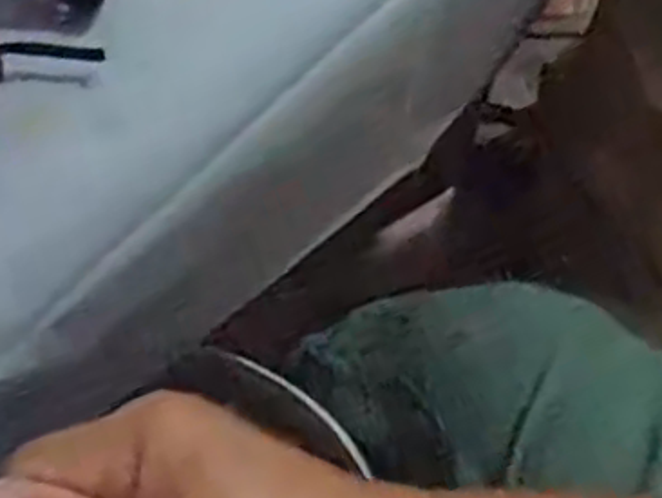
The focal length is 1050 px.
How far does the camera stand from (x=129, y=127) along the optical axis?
1.257ft

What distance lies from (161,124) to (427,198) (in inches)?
24.69

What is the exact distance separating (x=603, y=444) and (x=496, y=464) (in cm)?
4.8

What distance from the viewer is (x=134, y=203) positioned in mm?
381

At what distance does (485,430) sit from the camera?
50.0 cm

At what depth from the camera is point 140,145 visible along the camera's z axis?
38.7 centimetres

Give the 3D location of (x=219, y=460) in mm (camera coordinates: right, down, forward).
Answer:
(-27, 51, 250)

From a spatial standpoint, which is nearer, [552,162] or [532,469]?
[532,469]

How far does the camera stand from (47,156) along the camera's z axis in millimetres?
364

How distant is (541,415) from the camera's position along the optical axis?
48.8 centimetres

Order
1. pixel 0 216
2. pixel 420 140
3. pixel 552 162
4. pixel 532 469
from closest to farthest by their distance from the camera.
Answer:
1. pixel 0 216
2. pixel 532 469
3. pixel 420 140
4. pixel 552 162

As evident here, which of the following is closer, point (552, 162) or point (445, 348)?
point (445, 348)

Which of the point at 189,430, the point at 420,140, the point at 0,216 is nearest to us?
the point at 189,430

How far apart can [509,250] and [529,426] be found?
52.2cm

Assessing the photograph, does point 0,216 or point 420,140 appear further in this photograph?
point 420,140

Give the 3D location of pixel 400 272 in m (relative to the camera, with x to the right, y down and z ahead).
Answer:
(0.059, 0.020, 0.907)

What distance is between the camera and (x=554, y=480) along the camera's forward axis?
473mm

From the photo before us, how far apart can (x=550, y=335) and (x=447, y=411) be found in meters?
0.064

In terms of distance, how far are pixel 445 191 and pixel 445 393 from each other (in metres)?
0.488

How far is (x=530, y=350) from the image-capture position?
0.508 m

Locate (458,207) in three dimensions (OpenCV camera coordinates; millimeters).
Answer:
(119, -39, 1004)

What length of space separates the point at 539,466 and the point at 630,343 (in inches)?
2.87

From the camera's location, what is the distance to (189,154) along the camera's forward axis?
0.400 metres
